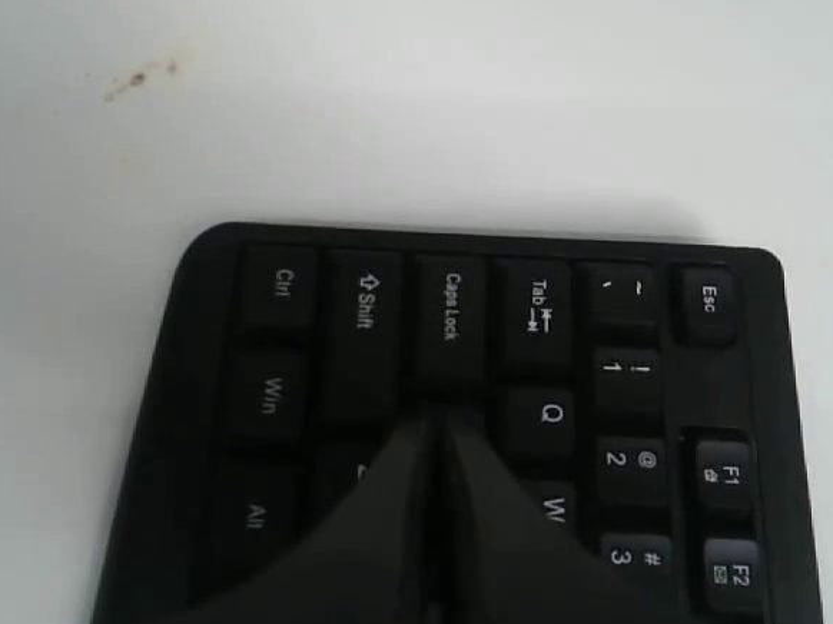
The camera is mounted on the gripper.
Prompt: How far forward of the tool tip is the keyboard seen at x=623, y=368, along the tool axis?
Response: 1.4 inches

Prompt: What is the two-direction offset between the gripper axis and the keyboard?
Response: right 1.6 inches; up 0.3 inches

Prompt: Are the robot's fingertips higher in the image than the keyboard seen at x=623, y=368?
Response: no

